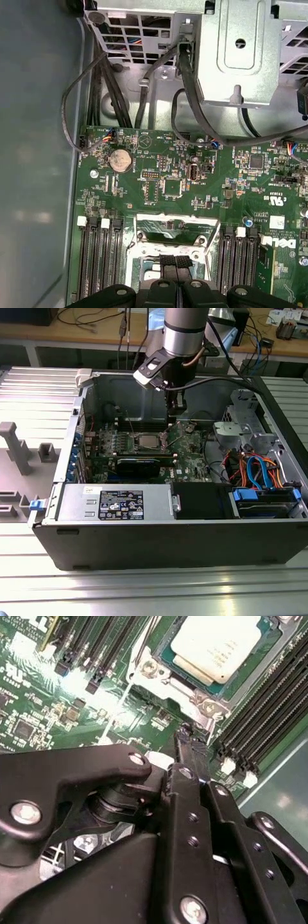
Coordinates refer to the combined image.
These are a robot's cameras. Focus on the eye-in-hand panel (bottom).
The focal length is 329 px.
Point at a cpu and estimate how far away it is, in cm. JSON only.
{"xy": [220, 638], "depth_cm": 19.1}
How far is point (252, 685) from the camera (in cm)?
21.4
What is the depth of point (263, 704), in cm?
21.9
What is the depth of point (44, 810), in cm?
7.3
